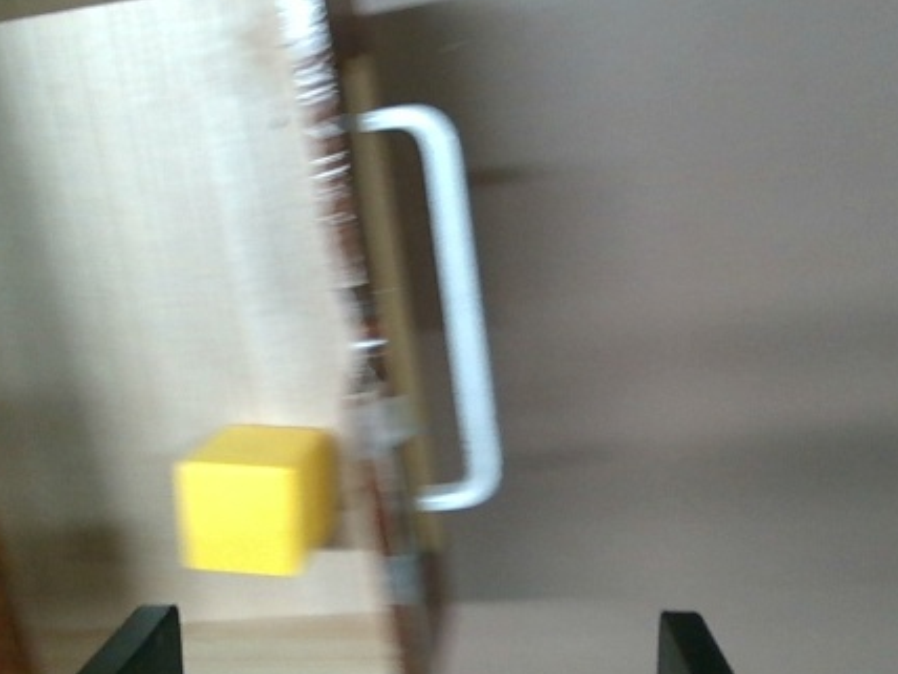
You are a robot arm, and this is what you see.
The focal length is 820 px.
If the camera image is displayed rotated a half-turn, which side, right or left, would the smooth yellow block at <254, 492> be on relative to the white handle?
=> right
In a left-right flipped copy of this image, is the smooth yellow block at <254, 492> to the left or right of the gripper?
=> right
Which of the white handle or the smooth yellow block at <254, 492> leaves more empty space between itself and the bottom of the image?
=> the white handle
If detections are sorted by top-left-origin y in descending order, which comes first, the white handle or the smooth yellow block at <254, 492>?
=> the smooth yellow block
